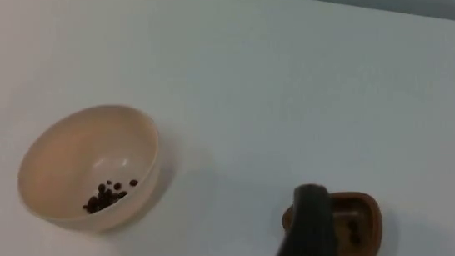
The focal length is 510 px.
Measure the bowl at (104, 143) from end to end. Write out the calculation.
Actual size ~ 14.5 cm
Edges: (18, 172), (158, 165)
Apparent size = sqrt((158 - 18)**2 + (172 - 165)**2) = 140 px
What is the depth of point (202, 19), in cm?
78.1
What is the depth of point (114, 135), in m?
0.589
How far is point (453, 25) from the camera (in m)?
0.695
